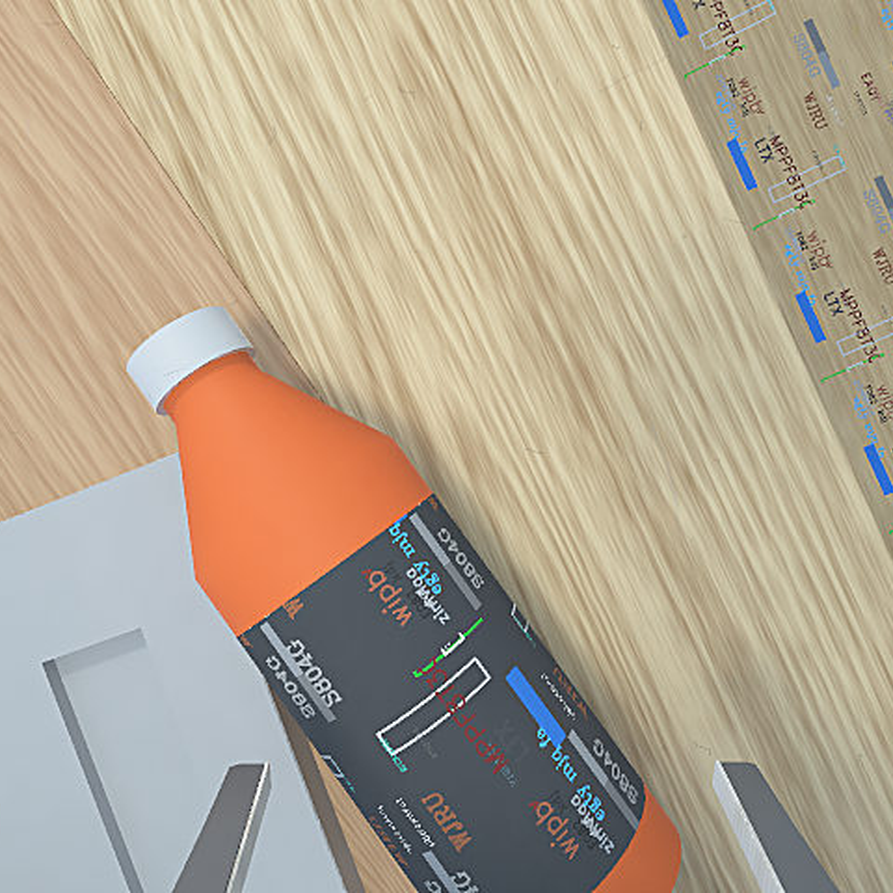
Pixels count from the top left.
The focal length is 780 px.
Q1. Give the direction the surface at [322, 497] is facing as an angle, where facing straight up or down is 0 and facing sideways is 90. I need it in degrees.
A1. 32

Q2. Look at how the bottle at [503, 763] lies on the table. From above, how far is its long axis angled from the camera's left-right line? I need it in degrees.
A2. 54

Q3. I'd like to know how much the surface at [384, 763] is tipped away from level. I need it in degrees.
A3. 15

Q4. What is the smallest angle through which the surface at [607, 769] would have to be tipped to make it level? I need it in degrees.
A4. 70

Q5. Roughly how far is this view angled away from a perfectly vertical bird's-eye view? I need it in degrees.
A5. 9

